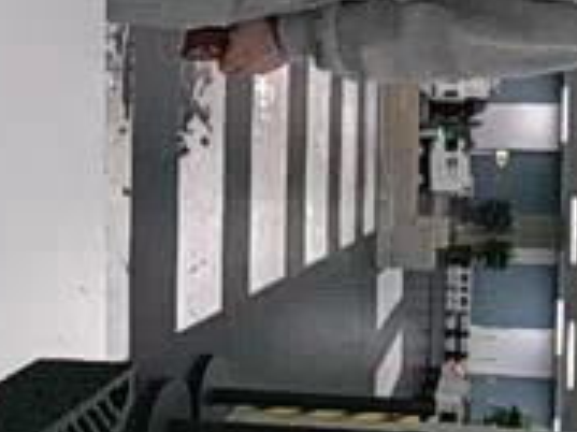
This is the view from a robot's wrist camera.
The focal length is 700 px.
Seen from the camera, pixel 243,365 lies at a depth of 322.1 centimeters.
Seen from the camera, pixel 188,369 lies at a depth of 266.2 centimeters.
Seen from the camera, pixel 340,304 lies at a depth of 513.7 centimeters.
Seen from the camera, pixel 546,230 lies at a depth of 1180.7 centimeters.
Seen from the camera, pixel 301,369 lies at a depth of 415.9 centimeters.
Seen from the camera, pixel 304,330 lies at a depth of 422.9 centimeters.
